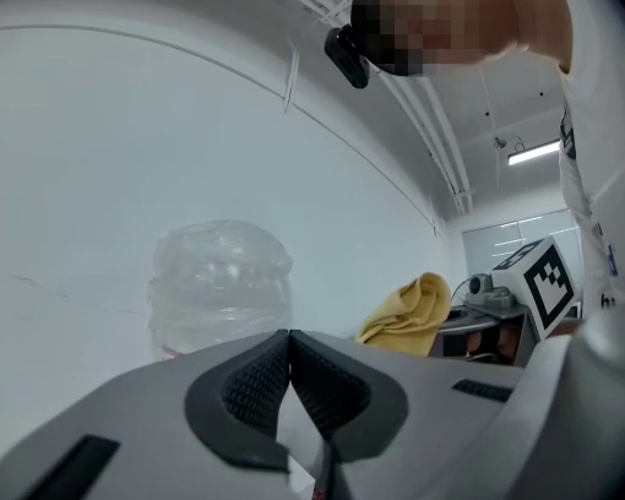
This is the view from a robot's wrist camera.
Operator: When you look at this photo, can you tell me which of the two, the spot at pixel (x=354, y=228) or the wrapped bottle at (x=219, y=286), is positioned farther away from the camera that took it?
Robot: I'd go with the spot at pixel (x=354, y=228).
